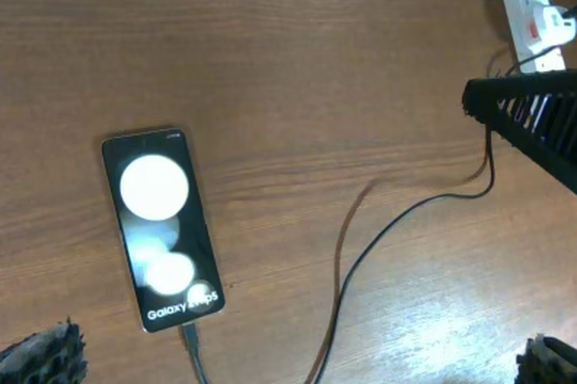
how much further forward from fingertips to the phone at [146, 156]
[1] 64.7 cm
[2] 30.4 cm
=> [2]
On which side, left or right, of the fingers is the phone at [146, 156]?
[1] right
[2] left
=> [2]
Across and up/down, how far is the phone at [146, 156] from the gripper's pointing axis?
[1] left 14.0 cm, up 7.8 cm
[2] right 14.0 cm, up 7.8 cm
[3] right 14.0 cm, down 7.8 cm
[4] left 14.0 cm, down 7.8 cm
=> [4]
